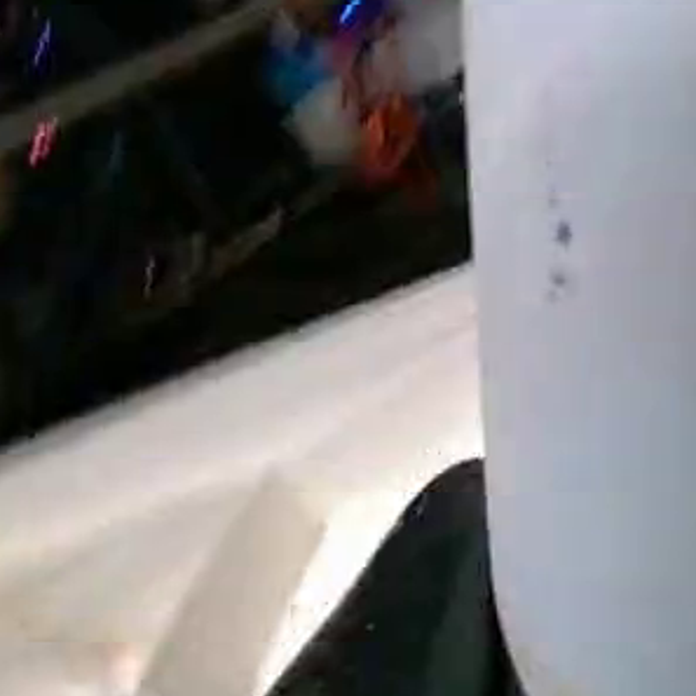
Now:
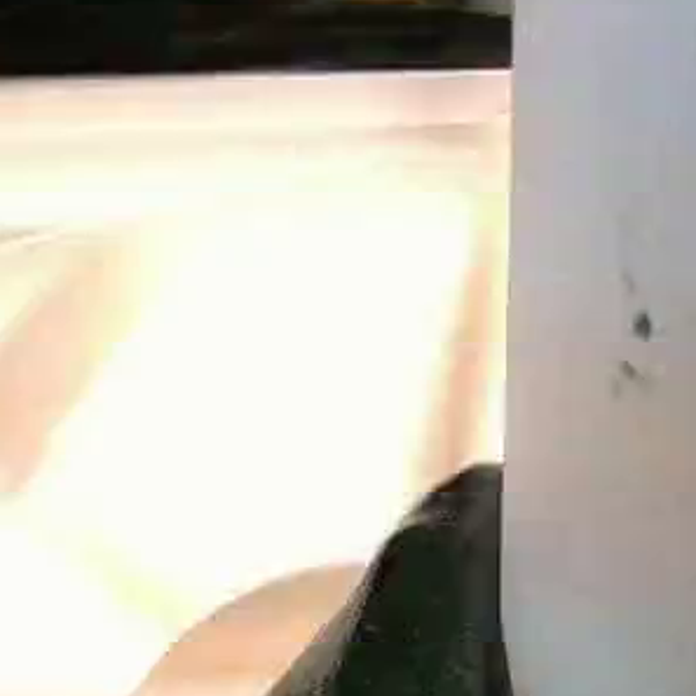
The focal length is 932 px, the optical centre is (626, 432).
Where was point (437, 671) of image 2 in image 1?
on the gripper
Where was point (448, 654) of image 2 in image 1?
on the gripper
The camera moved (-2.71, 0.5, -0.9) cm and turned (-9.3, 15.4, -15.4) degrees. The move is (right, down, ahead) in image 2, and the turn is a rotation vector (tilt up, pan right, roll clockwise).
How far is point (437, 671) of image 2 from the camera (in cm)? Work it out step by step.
Same point in image 1: it moves with the camera, so can't triangulate
Estimated depth ≈ 6.9 cm
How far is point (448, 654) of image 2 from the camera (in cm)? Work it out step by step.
Same point in image 1: it moves with the camera, so can't triangulate
Estimated depth ≈ 7.1 cm
